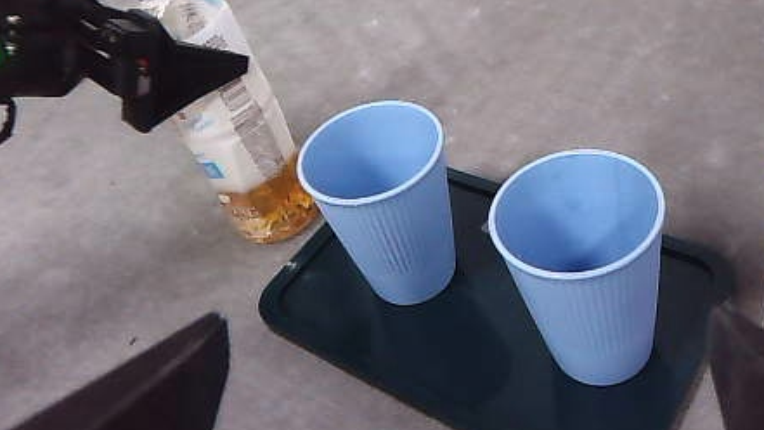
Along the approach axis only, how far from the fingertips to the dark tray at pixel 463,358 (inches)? 10.5
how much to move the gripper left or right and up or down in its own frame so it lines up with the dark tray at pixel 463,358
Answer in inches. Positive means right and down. -0.1, 7.9
